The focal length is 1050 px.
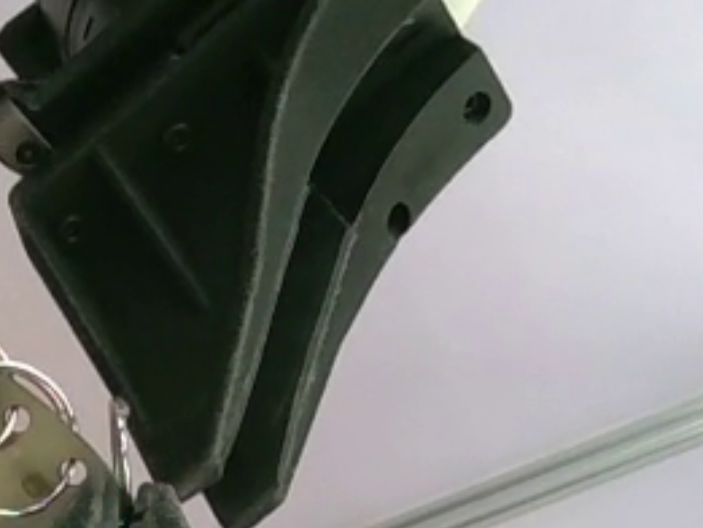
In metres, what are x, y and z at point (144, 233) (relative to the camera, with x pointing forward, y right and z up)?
(0.211, -0.042, 0.006)

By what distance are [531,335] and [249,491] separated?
0.78m

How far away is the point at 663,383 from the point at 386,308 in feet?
0.96

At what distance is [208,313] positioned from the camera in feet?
0.64

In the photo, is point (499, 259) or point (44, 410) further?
point (499, 259)

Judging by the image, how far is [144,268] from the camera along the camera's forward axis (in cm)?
20.8

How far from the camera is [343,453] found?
0.97 metres

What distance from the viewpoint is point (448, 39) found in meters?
0.25

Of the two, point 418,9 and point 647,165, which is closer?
point 418,9

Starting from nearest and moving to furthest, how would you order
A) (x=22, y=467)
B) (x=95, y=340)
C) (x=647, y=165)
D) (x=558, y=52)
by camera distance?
(x=22, y=467), (x=95, y=340), (x=558, y=52), (x=647, y=165)

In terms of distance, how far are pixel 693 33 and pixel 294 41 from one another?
0.68 m

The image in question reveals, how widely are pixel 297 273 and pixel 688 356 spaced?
844 millimetres

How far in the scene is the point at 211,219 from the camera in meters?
0.21

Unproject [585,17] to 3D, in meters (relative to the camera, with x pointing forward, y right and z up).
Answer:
(0.798, 0.161, 0.172)

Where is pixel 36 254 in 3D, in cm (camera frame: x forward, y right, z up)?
(21.4, -6.6, 0.2)

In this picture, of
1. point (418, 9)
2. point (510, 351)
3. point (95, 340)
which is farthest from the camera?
point (510, 351)

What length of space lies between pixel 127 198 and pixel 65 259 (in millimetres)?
18

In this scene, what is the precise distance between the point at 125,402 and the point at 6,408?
0.05 metres

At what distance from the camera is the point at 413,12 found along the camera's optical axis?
22.9 centimetres

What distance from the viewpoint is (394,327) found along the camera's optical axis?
0.91m

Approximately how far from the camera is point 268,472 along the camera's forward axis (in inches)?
7.46

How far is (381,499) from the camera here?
3.311 feet
